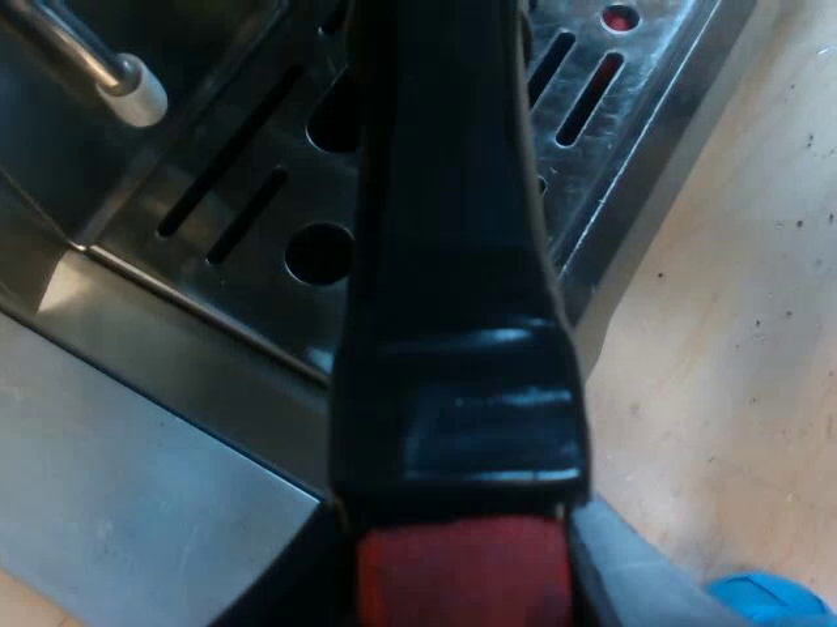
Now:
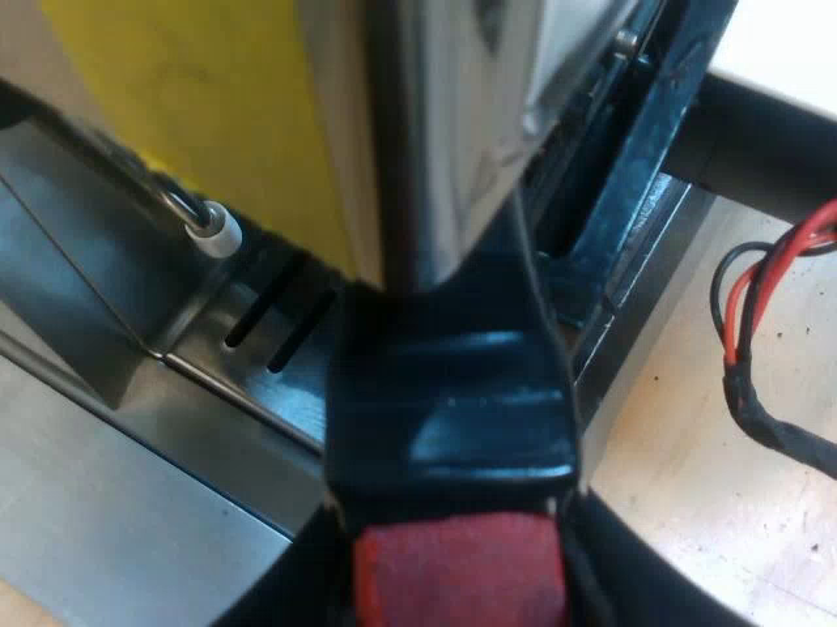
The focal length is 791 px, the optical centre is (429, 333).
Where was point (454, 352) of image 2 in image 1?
moved
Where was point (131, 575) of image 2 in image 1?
[54, 494]
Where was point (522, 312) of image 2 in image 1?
moved
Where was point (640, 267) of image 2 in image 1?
[639, 136]
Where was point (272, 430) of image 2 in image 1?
[214, 329]
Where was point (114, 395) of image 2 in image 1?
[33, 294]
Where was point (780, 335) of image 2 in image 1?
[800, 223]
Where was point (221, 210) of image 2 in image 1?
[137, 64]
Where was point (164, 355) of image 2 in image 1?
[88, 248]
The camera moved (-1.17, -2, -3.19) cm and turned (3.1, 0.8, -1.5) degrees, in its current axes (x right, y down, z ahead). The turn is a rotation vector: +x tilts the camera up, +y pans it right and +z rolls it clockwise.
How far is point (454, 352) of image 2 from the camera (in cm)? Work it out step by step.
Match in image 1: it moved, so can't triangulate
Depth by eye: about 8.0 cm
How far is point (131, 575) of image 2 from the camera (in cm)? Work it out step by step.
Match in image 1: (54, 494)
Lens distortion: small
Corrected for the turn = (54, 494) rotated by (-3.1, -0.8, 1.5) degrees = (31, 530)
Shift in x = 31 - 131 = -100 px
Pixels from centre = 31 - 429 = -398 px
Depth = (focal length * move right - pixels from centre * move ahead) / shift = (791 * (-1.17) - (-398) * (-3.19)) / (-100) = (-925.47 - 1269.62) / (-100) = -2195.09 / (-100) = 22.0 cm
